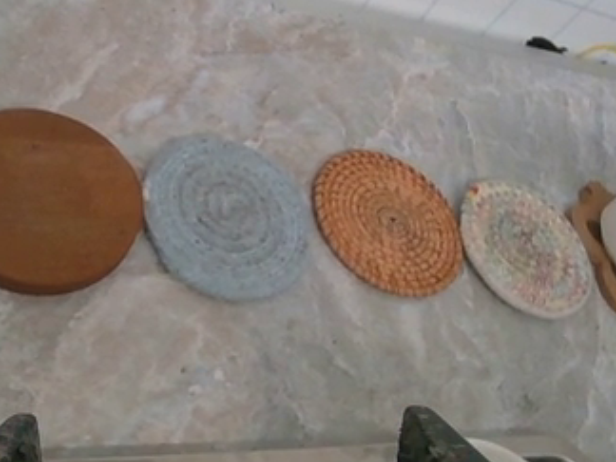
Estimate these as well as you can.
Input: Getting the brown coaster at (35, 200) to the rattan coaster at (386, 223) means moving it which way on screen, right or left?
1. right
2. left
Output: 1
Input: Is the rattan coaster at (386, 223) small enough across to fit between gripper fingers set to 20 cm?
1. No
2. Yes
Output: 2
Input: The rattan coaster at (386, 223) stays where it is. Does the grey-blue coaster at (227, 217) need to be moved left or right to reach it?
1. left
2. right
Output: 2
